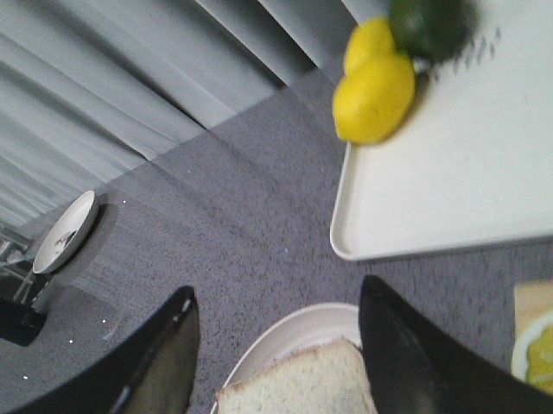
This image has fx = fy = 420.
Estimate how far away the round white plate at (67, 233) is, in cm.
87.5
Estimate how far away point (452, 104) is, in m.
0.383
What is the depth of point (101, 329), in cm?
62.3
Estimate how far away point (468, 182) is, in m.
0.325
